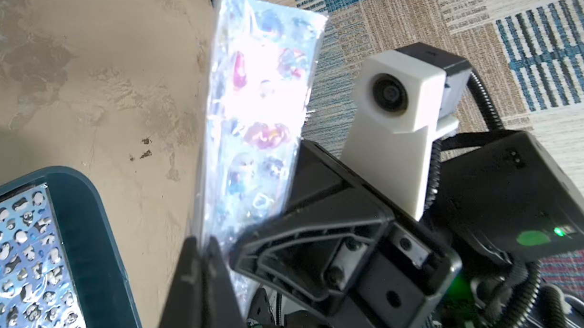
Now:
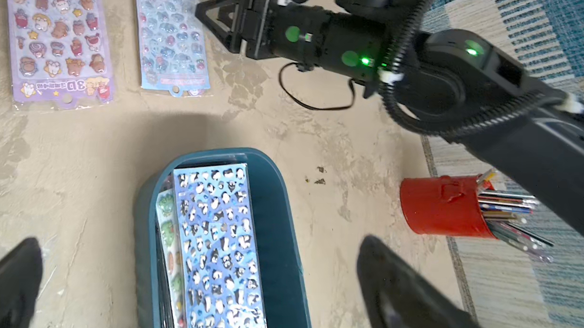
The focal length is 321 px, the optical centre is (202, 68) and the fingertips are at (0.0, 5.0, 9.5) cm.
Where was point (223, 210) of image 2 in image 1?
[19, 254]
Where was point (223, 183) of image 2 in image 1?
[14, 221]
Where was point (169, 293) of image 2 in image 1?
out of view
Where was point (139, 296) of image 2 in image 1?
out of view
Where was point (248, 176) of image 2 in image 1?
[50, 198]
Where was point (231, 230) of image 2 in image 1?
[34, 272]
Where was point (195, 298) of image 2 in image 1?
out of view
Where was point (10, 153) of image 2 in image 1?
out of view
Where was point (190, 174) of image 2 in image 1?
out of view
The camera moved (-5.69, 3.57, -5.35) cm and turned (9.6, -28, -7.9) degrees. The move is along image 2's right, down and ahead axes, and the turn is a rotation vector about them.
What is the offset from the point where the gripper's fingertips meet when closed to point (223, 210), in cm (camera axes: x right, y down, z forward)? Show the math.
Same point in image 1: (19, 254)
Lens distortion: small
Without the rotation = (19, 254) rotated by (-9.6, 28, 7.9) degrees = (159, 280)
Disparity in y = 280 − 210 = 70 px
Pixels from centre = 280 − 68 = 212 px
Depth = (focal length × move down − pixels from centre × move ahead) ÷ disparity = (321 × 3.57 − 212 × (-5.35)) ÷ 70 = (1145.97 − (-1134.2)) ÷ 70 = 2280.17 ÷ 70 = 32.6 cm
Right of the camera ≈ 2.1 cm
Down from the camera ≈ 13.5 cm
Offset = (right, down, depth) − fingertips = (2.1, 13.5, 32.6) − (0.0, 5.0, 9.5) = (2.1, 8.5, 23.1) cm
Between the fingers? no
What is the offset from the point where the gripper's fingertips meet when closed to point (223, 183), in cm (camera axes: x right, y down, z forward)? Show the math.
Same point in image 1: (14, 221)
Lens distortion: small
Without the rotation = (14, 221) rotated by (-9.6, 28, 7.9) degrees = (161, 246)
Disparity in y = 246 − 183 = 63 px
Pixels from centre = 246 − 68 = 178 px
Depth = (focal length × move down − pixels from centre × move ahead) ÷ disparity = (321 × 3.57 − 178 × (-5.35)) ÷ 63 = (1145.97 − (-952.3)) ÷ 63 = 2098.27 ÷ 63 = 33.3 cm
Right of the camera ≈ 2.2 cm
Down from the camera ≈ 11.2 cm
Offset = (right, down, depth) − fingertips = (2.2, 11.2, 33.3) − (0.0, 5.0, 9.5) = (2.2, 6.2, 23.8) cm
Between the fingers? no
